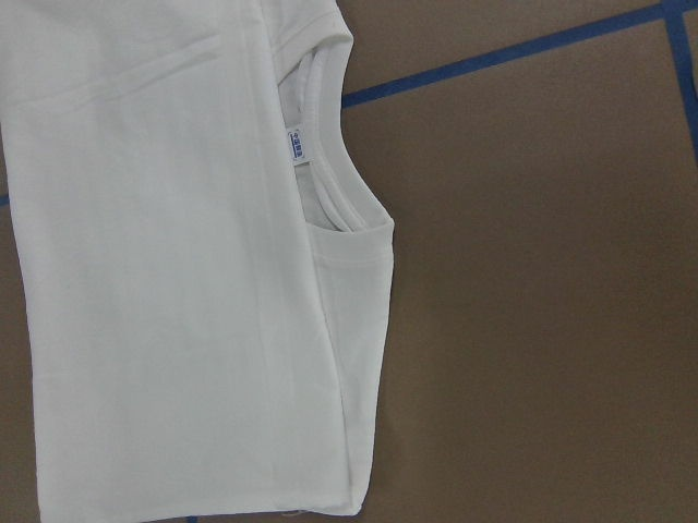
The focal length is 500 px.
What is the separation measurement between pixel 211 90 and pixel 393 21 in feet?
0.51

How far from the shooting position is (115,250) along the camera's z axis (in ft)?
1.42

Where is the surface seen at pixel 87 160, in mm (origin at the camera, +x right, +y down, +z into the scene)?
(-233, -88, 447)

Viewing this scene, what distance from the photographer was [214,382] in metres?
0.40

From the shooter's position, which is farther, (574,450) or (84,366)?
(84,366)

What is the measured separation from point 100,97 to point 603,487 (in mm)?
493

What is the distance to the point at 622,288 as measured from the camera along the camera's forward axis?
0.31 m

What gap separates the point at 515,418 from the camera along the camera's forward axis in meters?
0.33

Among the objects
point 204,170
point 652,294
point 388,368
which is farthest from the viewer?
point 204,170

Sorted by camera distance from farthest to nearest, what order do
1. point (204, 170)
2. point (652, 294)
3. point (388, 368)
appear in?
point (204, 170), point (388, 368), point (652, 294)

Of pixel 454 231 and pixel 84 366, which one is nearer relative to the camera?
pixel 454 231

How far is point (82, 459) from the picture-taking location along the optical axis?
1.411 feet

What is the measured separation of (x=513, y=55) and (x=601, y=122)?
7.4 cm

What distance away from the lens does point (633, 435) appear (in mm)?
305

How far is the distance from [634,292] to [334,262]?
0.642ft

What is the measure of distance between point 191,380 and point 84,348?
11.0cm

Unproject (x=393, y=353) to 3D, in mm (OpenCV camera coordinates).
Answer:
(30, 66, 354)

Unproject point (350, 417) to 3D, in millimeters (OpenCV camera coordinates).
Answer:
(0, 112, 359)

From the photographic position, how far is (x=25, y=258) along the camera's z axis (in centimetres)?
46.1

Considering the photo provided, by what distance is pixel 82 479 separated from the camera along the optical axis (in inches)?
16.82

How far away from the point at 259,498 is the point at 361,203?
232 millimetres

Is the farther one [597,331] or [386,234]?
[386,234]

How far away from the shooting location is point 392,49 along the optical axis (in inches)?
14.43
